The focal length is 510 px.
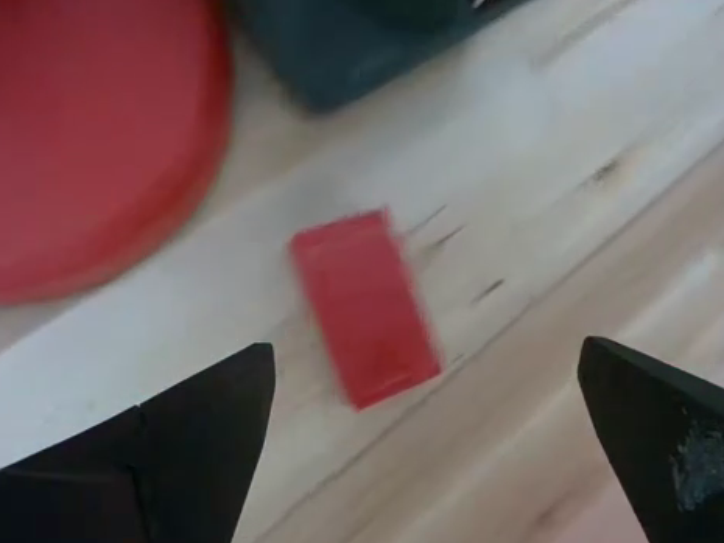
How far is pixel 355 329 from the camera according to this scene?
0.169 m

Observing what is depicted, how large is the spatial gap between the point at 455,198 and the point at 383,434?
9.4cm

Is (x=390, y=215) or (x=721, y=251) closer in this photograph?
(x=390, y=215)

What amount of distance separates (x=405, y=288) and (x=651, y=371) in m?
0.096

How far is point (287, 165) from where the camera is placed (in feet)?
0.608

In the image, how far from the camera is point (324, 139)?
18.9cm

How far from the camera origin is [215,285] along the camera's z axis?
0.578ft

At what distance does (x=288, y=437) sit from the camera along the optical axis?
17.6 cm

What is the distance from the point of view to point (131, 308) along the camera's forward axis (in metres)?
0.170

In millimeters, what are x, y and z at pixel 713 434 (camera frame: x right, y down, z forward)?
(49, 23, 67)

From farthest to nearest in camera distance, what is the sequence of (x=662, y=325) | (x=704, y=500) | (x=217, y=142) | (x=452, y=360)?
1. (x=662, y=325)
2. (x=452, y=360)
3. (x=217, y=142)
4. (x=704, y=500)

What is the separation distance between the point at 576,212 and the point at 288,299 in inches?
4.93

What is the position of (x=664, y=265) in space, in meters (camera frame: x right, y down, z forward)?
(0.134, -0.003, 0.216)

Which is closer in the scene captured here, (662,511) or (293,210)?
(662,511)

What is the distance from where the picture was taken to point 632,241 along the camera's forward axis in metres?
0.213

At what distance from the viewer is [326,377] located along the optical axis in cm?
18.1

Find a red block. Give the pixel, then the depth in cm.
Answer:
[365, 307], 17.0 cm
